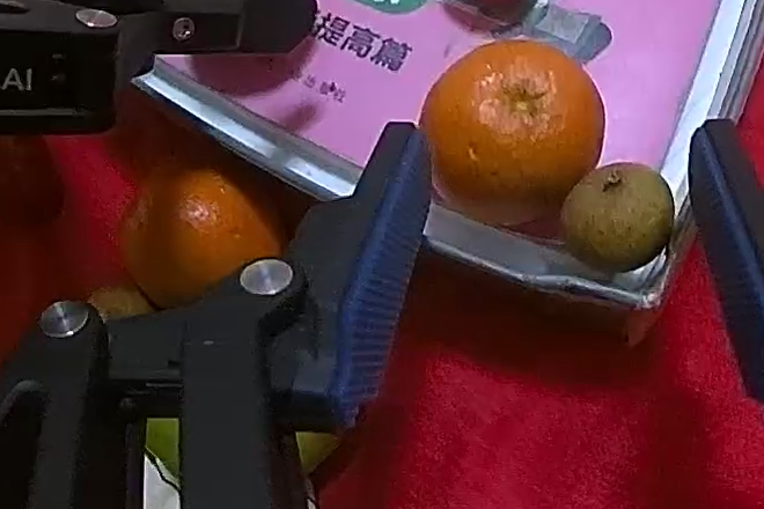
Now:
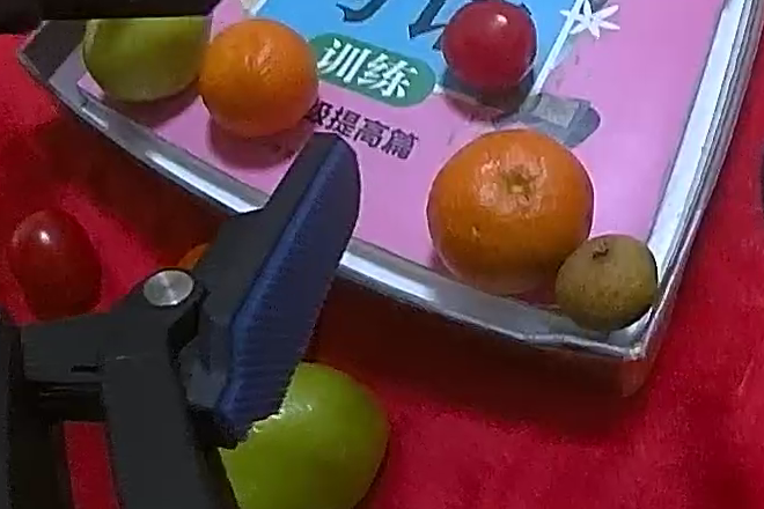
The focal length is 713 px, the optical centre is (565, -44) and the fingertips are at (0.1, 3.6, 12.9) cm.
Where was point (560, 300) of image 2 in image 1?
[565, 234]
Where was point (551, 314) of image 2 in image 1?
[553, 250]
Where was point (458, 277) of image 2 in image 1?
[450, 203]
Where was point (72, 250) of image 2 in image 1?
[32, 162]
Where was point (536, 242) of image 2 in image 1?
[540, 167]
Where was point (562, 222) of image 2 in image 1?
[569, 145]
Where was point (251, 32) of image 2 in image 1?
out of view
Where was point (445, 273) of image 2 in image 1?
[436, 199]
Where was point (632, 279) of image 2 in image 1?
[647, 214]
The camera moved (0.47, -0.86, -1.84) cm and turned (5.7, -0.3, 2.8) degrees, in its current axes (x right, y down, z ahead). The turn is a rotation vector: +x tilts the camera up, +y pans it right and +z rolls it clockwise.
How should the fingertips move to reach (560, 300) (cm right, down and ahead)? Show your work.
In image 1: (565, 234)
Lens distortion: large, but it has little effect on this depth
Without the rotation = (565, 234) rotated by (-5.7, 0.3, -2.8) degrees = (585, 319)
Disparity in x = 585 - 560 = 25 px
Pixels from centre = 585 - 565 = 20 px
Depth = (focal length * move right - pixels from centre * move ahead) / disparity = (713 * 0.47 - 20 * (-1.84)) / 25 = (335.11 - (-36.8)) / 25 = 371.91 / 25 = 14.9 cm
Right of the camera ~ -0.1 cm
Down from the camera ~ 7.8 cm
From the fingertips = (right, down, depth) - fingertips = (-0.1, 7.8, 14.9) - (0.1, 3.6, 12.9) = (-0.2, 4.2, 2.0) cm
Is that point where the fingertips would close? no
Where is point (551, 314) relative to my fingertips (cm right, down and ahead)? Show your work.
In image 1: (553, 250)
Lens distortion: too large to triangulate
Depth ~ 15.9 cm
Right of the camera ~ -0.3 cm
Down from the camera ~ 8.8 cm
From the fingertips = (right, down, depth) - fingertips = (-0.3, 8.8, 15.9) - (0.1, 3.6, 12.9) = (-0.4, 5.2, 3.0) cm
Is that point where the fingertips would close? no
